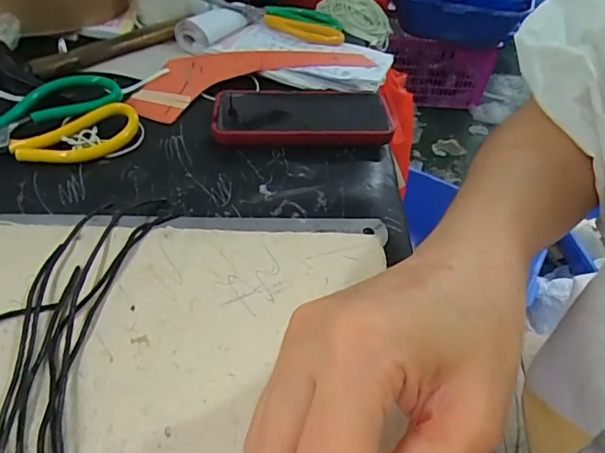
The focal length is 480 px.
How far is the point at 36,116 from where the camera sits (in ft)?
1.35

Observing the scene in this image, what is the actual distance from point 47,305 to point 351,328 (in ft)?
0.65

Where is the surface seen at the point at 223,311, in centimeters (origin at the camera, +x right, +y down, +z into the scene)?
(-4.4, 4.7, 26.7)

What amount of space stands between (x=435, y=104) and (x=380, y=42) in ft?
5.44

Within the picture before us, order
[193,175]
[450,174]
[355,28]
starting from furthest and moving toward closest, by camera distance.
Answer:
[450,174]
[355,28]
[193,175]

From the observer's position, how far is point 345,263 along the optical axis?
0.30 m

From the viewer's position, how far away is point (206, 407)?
0.23 m

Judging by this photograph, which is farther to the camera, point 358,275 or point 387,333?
point 358,275

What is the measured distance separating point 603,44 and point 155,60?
432mm

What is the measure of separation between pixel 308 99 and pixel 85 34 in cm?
29.2

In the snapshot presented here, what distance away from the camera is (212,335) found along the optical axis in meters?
0.26

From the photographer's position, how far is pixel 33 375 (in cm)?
23.2

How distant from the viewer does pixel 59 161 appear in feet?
1.30

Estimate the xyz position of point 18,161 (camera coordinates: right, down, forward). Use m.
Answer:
(-0.233, -0.053, 0.393)

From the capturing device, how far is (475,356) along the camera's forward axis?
0.14m

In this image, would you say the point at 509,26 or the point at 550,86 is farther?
the point at 509,26

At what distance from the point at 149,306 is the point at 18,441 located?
85 mm

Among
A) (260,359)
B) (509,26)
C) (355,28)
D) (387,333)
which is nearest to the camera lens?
(387,333)

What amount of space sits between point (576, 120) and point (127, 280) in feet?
0.88

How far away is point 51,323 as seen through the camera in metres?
0.25

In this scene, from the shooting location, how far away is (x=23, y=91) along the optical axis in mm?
468

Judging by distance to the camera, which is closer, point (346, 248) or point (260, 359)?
point (260, 359)

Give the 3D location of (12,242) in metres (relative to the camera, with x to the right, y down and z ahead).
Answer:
(-0.178, 0.010, 0.295)
